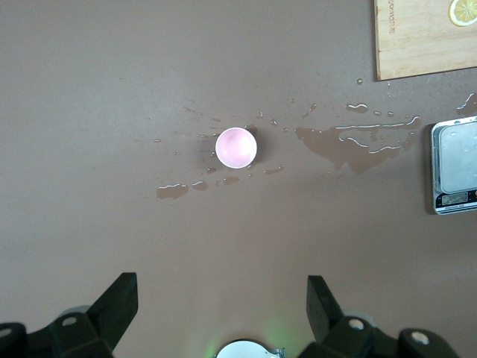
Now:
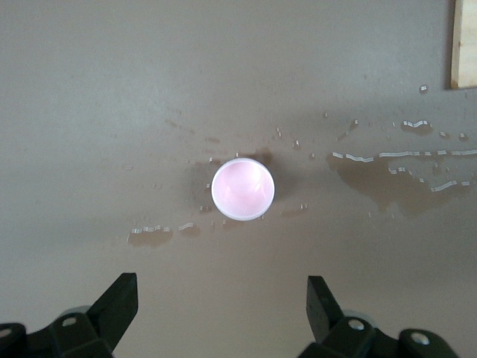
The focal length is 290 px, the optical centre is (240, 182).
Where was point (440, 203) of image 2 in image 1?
[378, 162]
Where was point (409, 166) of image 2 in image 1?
[354, 135]
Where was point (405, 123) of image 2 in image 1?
[349, 105]
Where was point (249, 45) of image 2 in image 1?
[239, 54]
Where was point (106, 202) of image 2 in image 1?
[142, 166]
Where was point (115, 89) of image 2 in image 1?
[149, 86]
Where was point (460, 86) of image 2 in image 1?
[382, 78]
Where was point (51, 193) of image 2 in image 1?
[103, 160]
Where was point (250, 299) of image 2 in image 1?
[245, 238]
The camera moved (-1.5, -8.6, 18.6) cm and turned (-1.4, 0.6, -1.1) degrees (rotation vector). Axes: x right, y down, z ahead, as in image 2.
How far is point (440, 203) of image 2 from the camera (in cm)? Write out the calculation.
Match in image 1: (378, 162)
Lens distortion: small
With the camera's turn undone = (378, 162) rotated by (1.4, -0.6, 1.1) degrees = (375, 158)
Shift in x = 375 - 440 = -65 px
Pixels from centre = 375 - 240 = 135 px
Depth = (focal length · move right - pixels from centre · move ahead) / shift = (290 · (-1.5) - 135 · 18.6) / (-65) = (-435 - 2511) / (-65) = -2946 / (-65) = 45.3 cm
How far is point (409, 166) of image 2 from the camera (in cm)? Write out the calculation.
Match in image 1: (354, 135)
Lens distortion: small
With the camera's turn undone = (354, 135) rotated by (1.4, -0.6, 1.1) degrees = (352, 130)
Shift in x = 352 - 409 = -57 px
Pixels from centre = 352 - 240 = 112 px
Depth = (focal length · move right - pixels from centre · move ahead) / shift = (290 · (-1.5) - 112 · 18.6) / (-57) = (-435 - 2083.2) / (-57) = -2518.2 / (-57) = 44.2 cm
